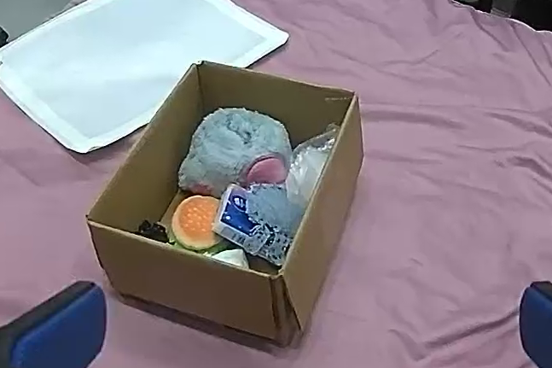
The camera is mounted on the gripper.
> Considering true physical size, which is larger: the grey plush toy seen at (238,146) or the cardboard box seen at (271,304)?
cardboard box
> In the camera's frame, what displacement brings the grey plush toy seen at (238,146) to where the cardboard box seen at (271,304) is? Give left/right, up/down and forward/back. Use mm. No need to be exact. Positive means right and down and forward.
[+35, +104, -115]
